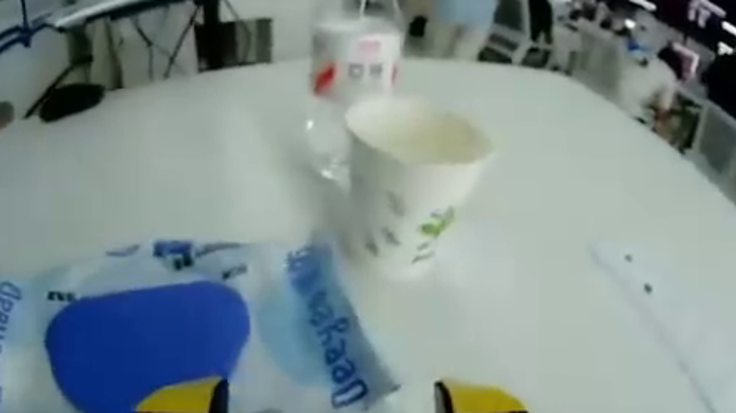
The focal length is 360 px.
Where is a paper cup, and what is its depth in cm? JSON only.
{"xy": [439, 176], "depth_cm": 14.4}
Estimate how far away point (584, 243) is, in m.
0.225
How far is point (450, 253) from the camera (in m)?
0.211
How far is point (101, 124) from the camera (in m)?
0.331
